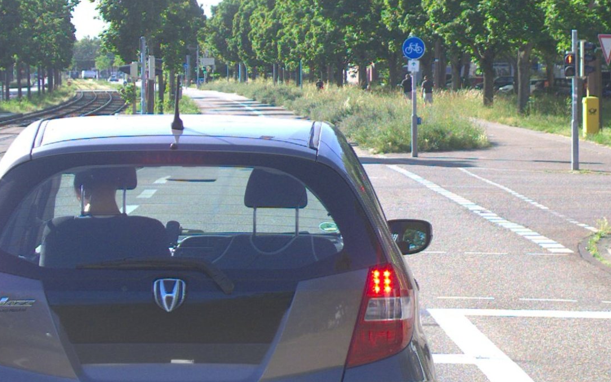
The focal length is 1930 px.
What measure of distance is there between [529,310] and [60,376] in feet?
33.6

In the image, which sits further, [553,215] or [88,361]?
[553,215]

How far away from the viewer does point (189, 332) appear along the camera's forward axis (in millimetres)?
5757

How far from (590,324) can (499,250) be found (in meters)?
7.36

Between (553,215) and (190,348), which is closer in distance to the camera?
(190,348)

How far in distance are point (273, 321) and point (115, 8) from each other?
52.4m

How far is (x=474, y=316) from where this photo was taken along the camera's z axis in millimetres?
15117

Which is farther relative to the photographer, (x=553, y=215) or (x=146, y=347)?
(x=553, y=215)

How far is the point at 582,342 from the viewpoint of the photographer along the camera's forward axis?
531 inches

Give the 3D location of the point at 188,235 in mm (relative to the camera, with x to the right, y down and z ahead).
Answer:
(-487, 184, 8018)

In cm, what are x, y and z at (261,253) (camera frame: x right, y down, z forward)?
(-16, 23, 717)

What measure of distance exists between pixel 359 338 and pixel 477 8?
235 feet

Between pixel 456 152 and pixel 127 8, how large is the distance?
11290 millimetres

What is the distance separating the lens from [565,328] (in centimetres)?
1431

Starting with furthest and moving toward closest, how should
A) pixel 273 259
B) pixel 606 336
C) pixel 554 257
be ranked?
pixel 554 257, pixel 606 336, pixel 273 259

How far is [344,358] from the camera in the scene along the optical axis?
574 cm

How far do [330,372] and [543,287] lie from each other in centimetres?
1240

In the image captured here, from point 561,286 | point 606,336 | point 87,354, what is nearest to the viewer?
point 87,354

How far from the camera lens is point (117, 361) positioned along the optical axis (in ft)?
18.9

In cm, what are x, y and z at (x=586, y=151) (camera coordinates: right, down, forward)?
(750, -105, 5162)

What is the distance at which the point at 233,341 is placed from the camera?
19.1 ft

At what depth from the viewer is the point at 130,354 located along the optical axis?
5.73m

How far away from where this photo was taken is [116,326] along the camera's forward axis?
18.9ft
